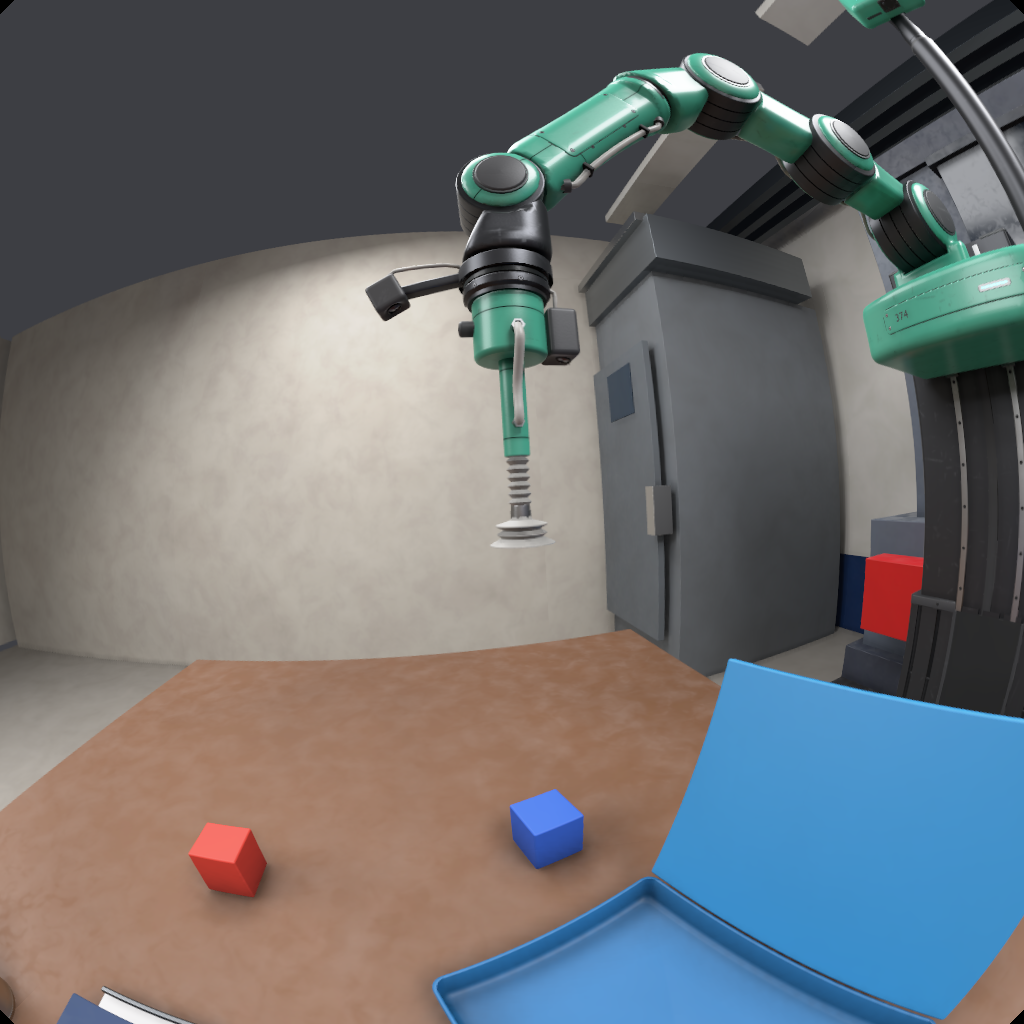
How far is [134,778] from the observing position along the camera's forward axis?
1.039ft

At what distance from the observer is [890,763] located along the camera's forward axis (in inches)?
5.44

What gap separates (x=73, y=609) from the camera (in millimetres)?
2211

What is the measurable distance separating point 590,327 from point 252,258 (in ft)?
8.667

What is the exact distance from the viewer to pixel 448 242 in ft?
8.905

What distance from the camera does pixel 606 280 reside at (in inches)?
99.04

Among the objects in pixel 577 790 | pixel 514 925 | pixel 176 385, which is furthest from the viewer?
pixel 176 385

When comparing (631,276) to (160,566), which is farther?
(160,566)

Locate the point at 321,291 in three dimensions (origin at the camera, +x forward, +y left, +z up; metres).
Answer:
(2.567, 1.348, 1.560)

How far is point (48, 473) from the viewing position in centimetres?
212.9

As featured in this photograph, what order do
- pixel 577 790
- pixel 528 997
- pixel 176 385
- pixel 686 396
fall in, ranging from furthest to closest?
1. pixel 176 385
2. pixel 686 396
3. pixel 577 790
4. pixel 528 997

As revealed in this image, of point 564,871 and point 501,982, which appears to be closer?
point 501,982

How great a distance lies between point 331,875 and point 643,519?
227.6 cm

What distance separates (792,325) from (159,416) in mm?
4478

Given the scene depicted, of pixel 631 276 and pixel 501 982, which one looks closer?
pixel 501 982

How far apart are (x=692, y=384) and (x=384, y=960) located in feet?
7.898

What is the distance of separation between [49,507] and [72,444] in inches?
24.24

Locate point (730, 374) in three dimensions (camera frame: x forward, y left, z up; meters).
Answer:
(2.142, -1.239, 0.780)

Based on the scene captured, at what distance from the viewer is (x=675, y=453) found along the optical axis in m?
2.085

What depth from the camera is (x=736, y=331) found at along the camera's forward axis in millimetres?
2149

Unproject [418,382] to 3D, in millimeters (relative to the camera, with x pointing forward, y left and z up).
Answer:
(2719, 619, 857)

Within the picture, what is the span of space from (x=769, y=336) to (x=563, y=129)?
2611mm

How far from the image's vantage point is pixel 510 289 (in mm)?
261
